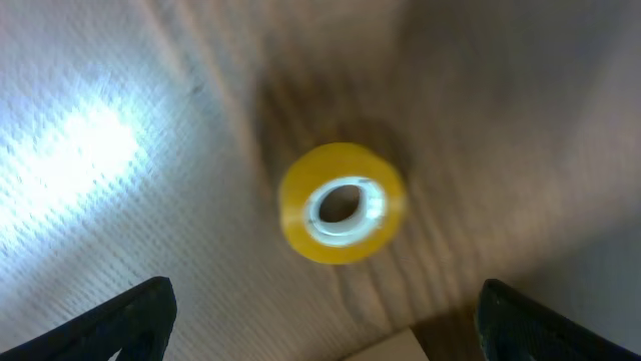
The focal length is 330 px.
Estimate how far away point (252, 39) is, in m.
0.128
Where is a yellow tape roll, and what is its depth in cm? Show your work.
Location: (342, 164)
Endpoints: (279, 203), (405, 203)
Size in pixels = 405 - 279 = 126 px
True size ~ 5.7 cm
Distance = focal length * true size / size in pixels = 330 * 5.7 / 126 = 14.9 cm
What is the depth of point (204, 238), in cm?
15.5
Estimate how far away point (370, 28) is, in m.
0.134
